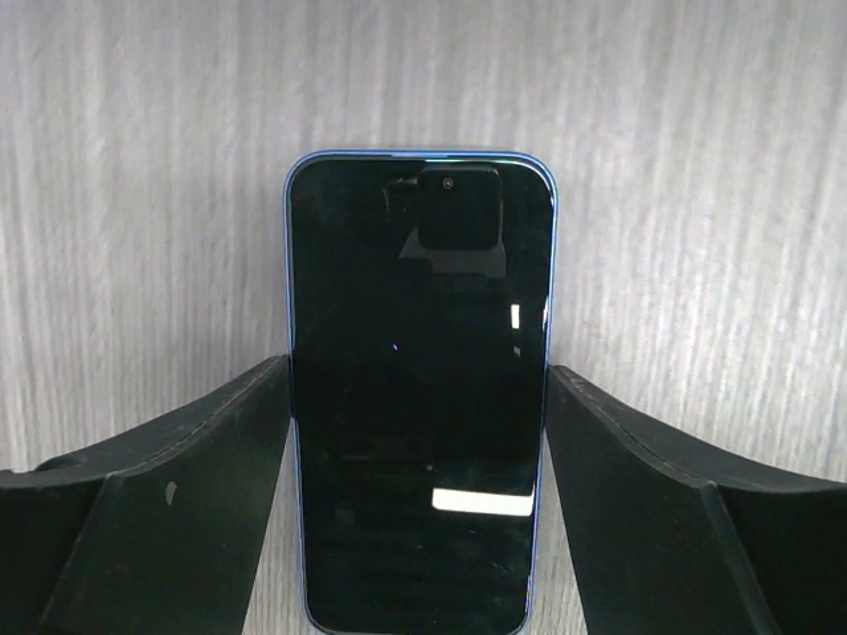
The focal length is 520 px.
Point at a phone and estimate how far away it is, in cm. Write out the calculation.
Position in the image: (421, 250)
Opposite edges: (293, 392), (543, 392)
Size in the image = 543 - 293 = 250 px
Actual size ≈ 7.0 cm
Distance = focal length · actual size / size in the image = 520 · 7.0 / 250 = 14.6 cm
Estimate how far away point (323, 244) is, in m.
0.14
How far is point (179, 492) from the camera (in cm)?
8.1
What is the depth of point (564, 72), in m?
0.14
